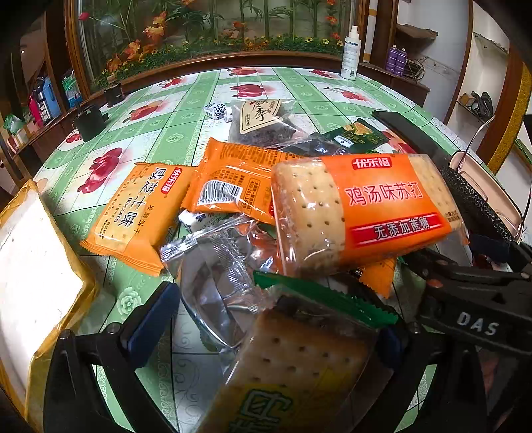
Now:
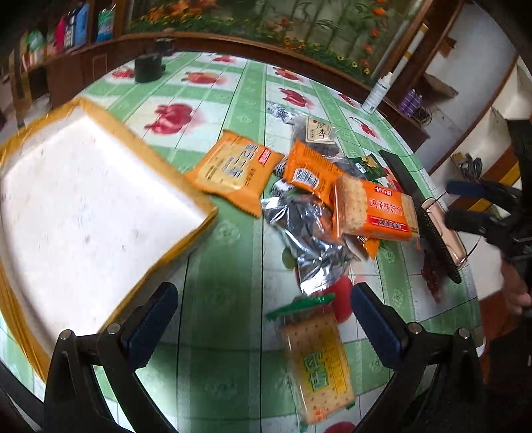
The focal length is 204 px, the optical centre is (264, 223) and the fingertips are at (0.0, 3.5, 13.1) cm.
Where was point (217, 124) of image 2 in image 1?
[142, 158]
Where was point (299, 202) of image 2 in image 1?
[205, 240]
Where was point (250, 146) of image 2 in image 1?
[156, 172]
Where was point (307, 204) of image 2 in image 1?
[221, 239]
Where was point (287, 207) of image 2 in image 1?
[184, 255]
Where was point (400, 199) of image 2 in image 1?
[409, 165]
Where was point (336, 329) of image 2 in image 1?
out of view
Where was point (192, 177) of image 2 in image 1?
[91, 240]
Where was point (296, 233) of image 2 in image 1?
[192, 302]
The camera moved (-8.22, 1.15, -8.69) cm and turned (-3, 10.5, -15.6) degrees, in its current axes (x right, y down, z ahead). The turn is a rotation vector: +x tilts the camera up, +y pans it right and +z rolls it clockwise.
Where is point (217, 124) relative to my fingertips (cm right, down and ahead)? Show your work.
Match in image 1: (142, 158)
Lens distortion: too large to triangulate
Estimated depth ≈ 25.0 cm
Right of the camera ≈ -6.4 cm
Down from the camera ≈ -13.4 cm
Offset = (right, down, depth) - fingertips = (-6.4, -13.4, 25.0) - (0.0, 3.5, 13.1) = (-6.4, -16.9, 11.9) cm
If I closed now, would that point be between the fingertips? no
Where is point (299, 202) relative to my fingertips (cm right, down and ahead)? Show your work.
Match in image 1: (205, 240)
Lens distortion: small
Corrected for the turn = (205, 240) rotated by (3, -10.5, 15.6) degrees = (161, 207)
Parallax in x = 161 - 299 = -138 px
Pixels from centre = 161 - 264 = -103 px
Depth = (focal length · move right - pixels from centre · move ahead) / parallax = (204 · (-8.22) - (-103) · (-8.69)) / (-138) = (-1676.88 - 895.07) / (-138) = -2571.95 / (-138) = 18.6 cm
Right of the camera = (x - centre x) · depth / focal length = (299 - 264) · 18.6 / 204 = 3.2 cm
Down from the camera = (y - centre y) · depth / focal length = (202 - 223) · 18.6 / 204 = -1.9 cm
Offset = (right, down, depth) - fingertips = (3.2, -1.9, 18.6) - (0.0, 3.5, 13.1) = (3.2, -5.4, 5.5) cm
If I closed now, would that point be between the fingertips? no
